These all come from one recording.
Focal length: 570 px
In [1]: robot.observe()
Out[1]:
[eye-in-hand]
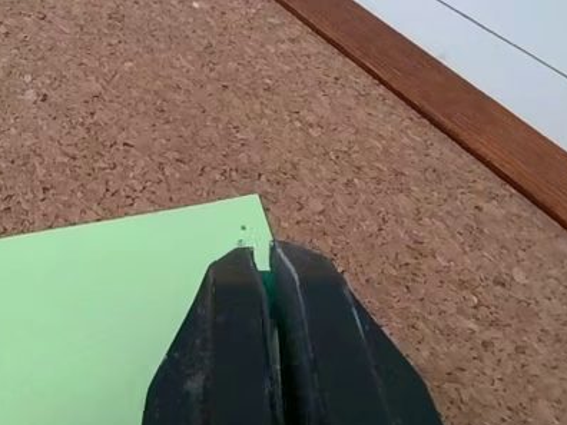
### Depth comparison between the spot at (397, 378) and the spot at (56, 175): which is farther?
the spot at (56, 175)

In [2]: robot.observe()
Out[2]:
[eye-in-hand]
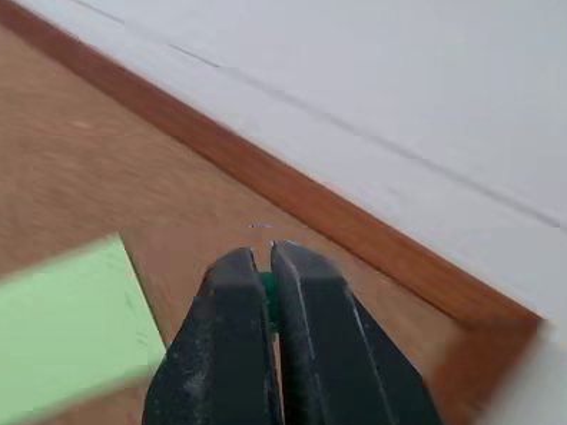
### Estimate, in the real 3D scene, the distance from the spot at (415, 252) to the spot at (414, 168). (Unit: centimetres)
about 5.5 centimetres

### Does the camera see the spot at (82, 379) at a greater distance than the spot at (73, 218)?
no

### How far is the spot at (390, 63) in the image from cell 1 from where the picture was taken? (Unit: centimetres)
about 15.5 centimetres

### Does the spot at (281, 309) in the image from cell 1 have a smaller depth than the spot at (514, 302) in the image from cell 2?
yes

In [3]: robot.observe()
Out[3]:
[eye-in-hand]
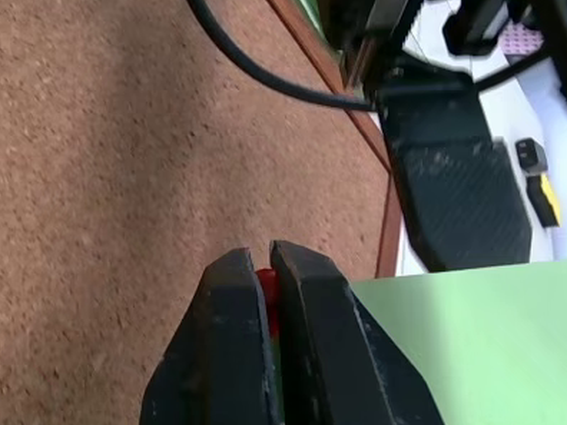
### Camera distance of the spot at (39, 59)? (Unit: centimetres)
about 16.2 centimetres

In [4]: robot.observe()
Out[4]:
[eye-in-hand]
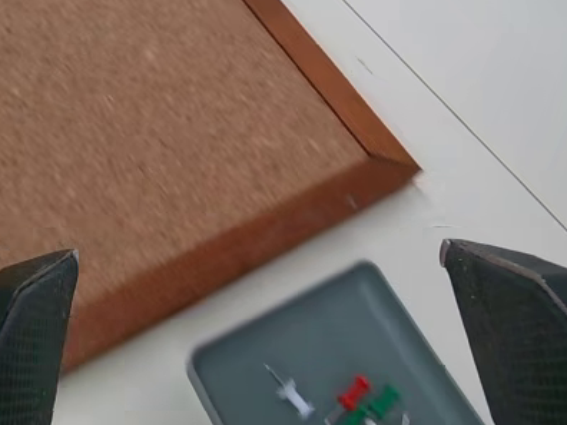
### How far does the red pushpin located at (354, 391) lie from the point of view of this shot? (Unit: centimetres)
about 22.0 centimetres

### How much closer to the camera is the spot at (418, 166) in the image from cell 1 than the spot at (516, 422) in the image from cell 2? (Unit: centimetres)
3.2 centimetres

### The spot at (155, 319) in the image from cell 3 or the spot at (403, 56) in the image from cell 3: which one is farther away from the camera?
the spot at (155, 319) in the image from cell 3

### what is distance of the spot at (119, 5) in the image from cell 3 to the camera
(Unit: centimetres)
about 19.6 centimetres

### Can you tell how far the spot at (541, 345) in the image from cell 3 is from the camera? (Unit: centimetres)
about 10.9 centimetres

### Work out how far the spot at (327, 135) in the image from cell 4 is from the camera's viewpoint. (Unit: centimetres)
about 26.5 centimetres

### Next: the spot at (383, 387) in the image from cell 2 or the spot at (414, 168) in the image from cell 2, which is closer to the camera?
the spot at (383, 387) in the image from cell 2

